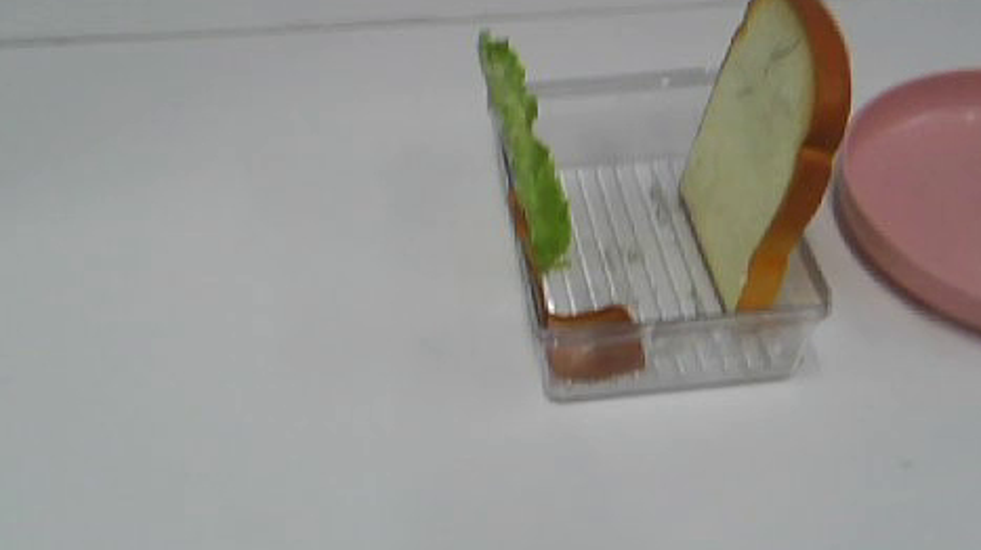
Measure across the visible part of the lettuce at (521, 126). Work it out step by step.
Physical size ≈ 11.7 cm
Edge pixels: (498, 39), (560, 266)
Apparent size = √((560 − 498)² + (266 − 39)²) = 235 px
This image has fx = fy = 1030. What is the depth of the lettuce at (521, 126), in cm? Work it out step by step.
Distance = focal length × physical size / apparent size = 1030 × 11.7 / 235 = 51.3 cm
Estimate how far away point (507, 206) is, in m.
0.578
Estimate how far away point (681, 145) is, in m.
0.602
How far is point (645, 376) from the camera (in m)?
0.478
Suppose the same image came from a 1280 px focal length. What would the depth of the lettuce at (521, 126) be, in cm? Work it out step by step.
Distance = focal length × physical size / apparent size = 1280 × 11.7 / 235 = 63.7 cm
